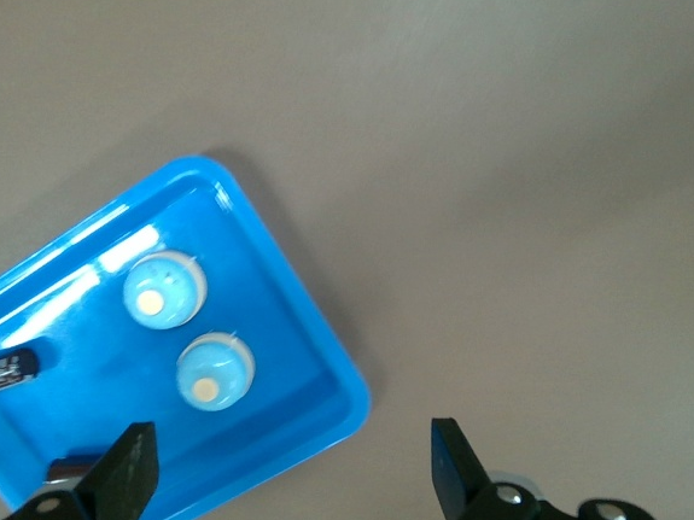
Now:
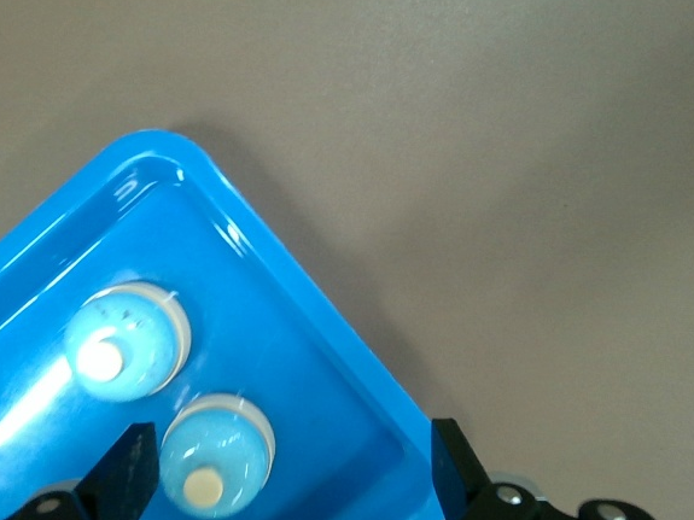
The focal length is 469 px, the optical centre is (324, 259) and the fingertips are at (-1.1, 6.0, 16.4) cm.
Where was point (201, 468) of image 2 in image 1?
[204, 378]
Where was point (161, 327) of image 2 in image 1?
[188, 284]
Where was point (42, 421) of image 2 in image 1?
[103, 334]
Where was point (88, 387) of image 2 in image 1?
[138, 318]
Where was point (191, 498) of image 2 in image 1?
[196, 395]
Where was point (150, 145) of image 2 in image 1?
[192, 167]
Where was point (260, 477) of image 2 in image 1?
[241, 389]
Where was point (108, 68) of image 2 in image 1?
[165, 104]
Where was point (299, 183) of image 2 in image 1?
[292, 201]
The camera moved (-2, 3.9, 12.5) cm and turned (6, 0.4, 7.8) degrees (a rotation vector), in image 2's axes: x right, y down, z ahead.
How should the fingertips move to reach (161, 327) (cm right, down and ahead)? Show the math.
Same point in image 1: (188, 284)
Lens distortion: small
Without the rotation = (188, 284) rotated by (-6, -0.4, -7.8) degrees = (191, 353)
Disparity in x = 191 - 161 = 30 px
Pixels from centre = 191 - 324 = -133 px
Depth = (focal length · move right - pixels from centre · move ahead) / disparity = (469 · (-2) - (-133) · 12.5) / 30 = (-938 - (-1662.5)) / 30 = 724.5 / 30 = 24.1 cm
Right of the camera = (x - centre x) · depth / focal length = (161 - 324) · 24.1 / 469 = -8.4 cm
Down from the camera = (y - centre y) · depth / focal length = (327 - 259) · 24.1 / 469 = 3.5 cm
From the fingertips = (right, down, depth) - fingertips = (-8.4, 3.5, 24.1) - (-1.1, 6.0, 16.4) = (-7.3, -2.5, 7.7) cm
If I closed now, would that point be between the fingertips? no
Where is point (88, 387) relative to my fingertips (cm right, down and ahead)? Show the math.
Same point in image 1: (138, 318)
Lens distortion: small
Without the rotation = (138, 318) rotated by (-6, -0.4, -7.8) degrees = (143, 395)
Disparity in x = 143 - 88 = 55 px
Pixels from centre = 143 - 324 = -181 px
Depth = (focal length · move right - pixels from centre · move ahead) / disparity = (469 · (-2) - (-181) · 12.5) / 55 = (-938 - (-2262.5)) / 55 = 1324.5 / 55 = 24.1 cm
Right of the camera ≈ -12.3 cm
Down from the camera ≈ 6.7 cm
From the fingertips = (right, down, depth) - fingertips = (-12.3, 6.7, 24.1) - (-1.1, 6.0, 16.4) = (-11.2, 0.7, 7.7) cm
If I closed now, would that point be between the fingertips? no
